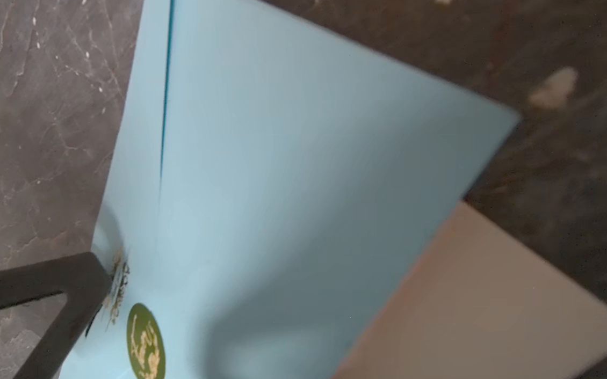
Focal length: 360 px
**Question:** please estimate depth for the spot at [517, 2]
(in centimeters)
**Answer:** Looks like 8.1 cm.

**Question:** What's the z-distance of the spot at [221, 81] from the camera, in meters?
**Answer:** Depth: 0.106 m.

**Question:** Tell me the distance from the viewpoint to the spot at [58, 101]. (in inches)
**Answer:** Maybe 5.6 in.

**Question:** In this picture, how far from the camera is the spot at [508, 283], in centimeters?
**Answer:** 8.5 cm or so.

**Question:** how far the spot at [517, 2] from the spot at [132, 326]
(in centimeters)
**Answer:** Estimated: 15.3 cm.

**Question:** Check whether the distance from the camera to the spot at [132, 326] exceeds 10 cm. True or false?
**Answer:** True

